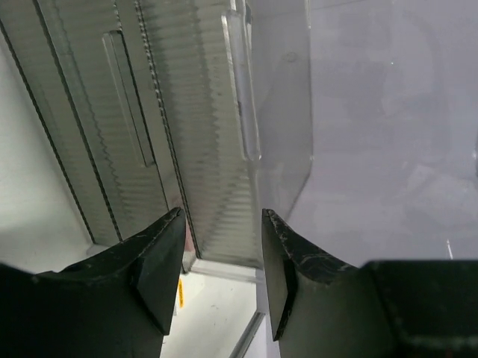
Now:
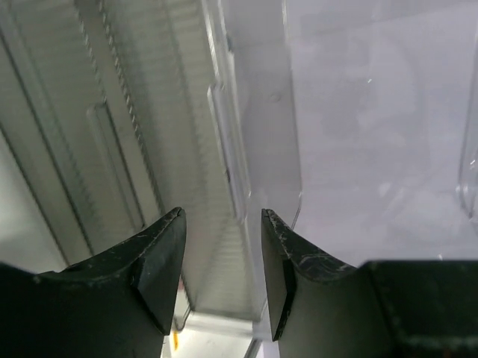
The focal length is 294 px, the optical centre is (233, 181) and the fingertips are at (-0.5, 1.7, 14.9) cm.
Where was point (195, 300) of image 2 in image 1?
[201, 249]
